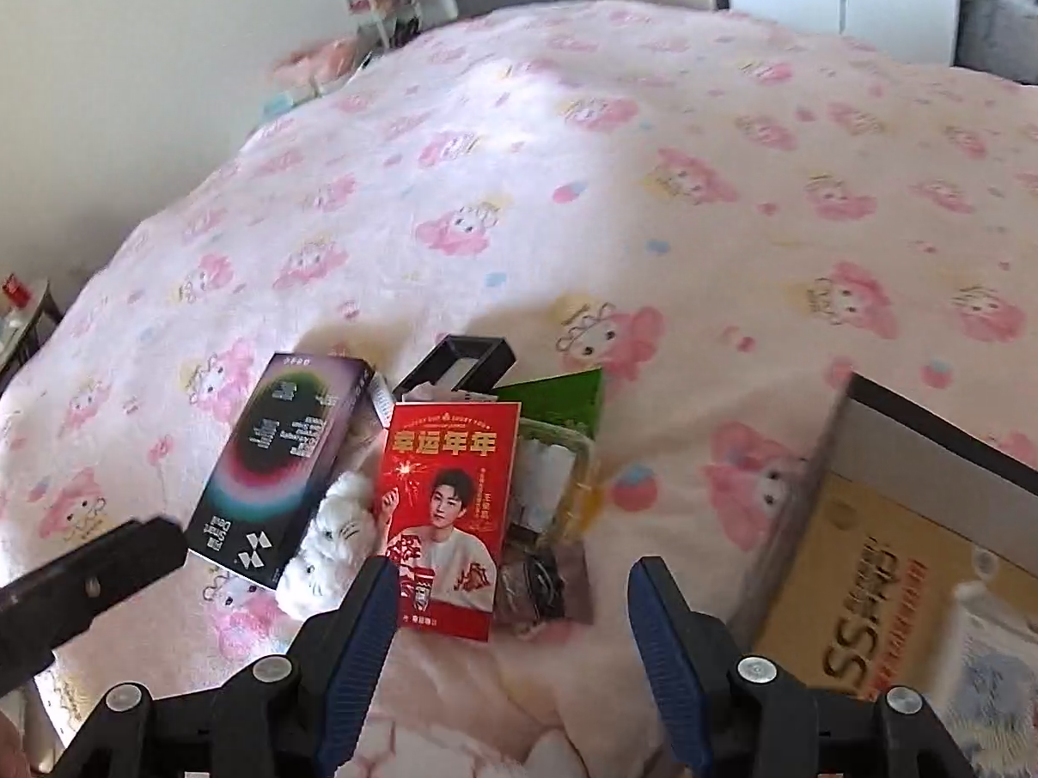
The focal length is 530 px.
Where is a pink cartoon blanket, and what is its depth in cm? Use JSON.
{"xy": [732, 212], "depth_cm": 43.4}
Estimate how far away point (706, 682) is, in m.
0.074
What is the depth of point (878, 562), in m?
0.245
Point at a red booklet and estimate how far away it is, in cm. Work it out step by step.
Position in the image: (445, 464)
Endpoints: (428, 628), (453, 402)
Apparent size = sqrt((453 - 428)**2 + (628 - 402)**2) = 227 px
Real size ~ 13.5 cm
Distance = focal length * real size / apparent size = 530 * 13.5 / 227 = 31.5 cm
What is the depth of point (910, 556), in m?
0.242
